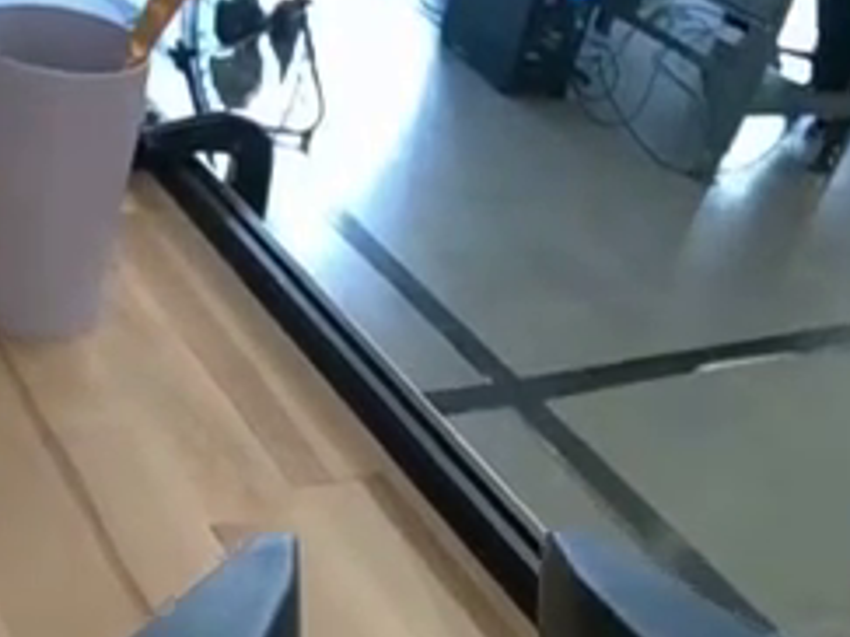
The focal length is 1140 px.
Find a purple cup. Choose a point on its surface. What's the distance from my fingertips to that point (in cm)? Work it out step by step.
Where the fingertips would meet: at (448, 588), depth ≈ 10.9 cm
Purple cup: at (47, 166), depth ≈ 46.5 cm
Forward = object depth - fingertip depth = 46.5 - 10.9 = 35.6 cm
Right of the fingertips ≈ -12.9 cm
Down from the fingertips ≈ -11.2 cm
Straight-line distance = sqrt(forward^2 + right^2 + down^2) = sqrt(35.6^2 + (-12.9)^2 + (-11.2)^2) = 39.5 cm
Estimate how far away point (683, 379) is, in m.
2.35
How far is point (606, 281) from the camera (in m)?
2.63
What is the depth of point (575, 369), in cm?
229.4
